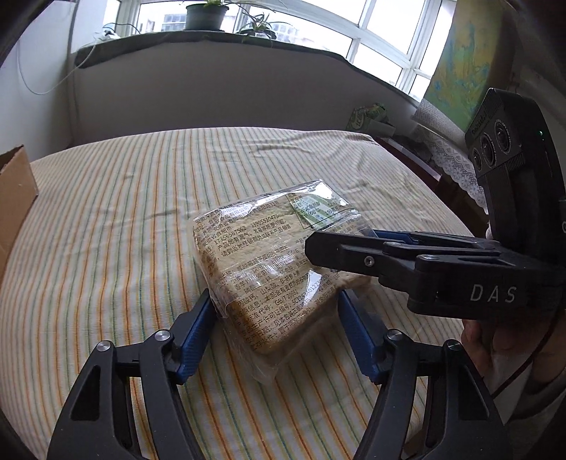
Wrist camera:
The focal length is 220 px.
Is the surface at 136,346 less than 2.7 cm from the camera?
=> no
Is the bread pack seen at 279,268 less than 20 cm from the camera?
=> yes
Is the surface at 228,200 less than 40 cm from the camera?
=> yes
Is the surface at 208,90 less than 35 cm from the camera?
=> no
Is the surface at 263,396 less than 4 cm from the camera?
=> no
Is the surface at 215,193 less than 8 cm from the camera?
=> no
